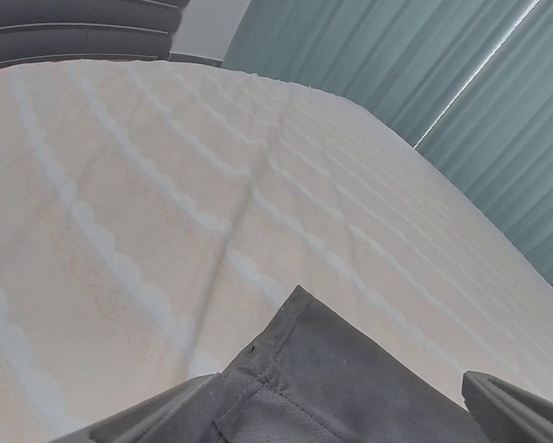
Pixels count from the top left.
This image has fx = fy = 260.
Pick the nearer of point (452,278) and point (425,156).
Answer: Point (452,278) is closest.
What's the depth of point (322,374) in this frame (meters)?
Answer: Its depth is about 0.136 m.
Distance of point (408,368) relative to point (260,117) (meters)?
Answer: Around 0.405 m.
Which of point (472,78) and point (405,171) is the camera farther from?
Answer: My answer is point (472,78).
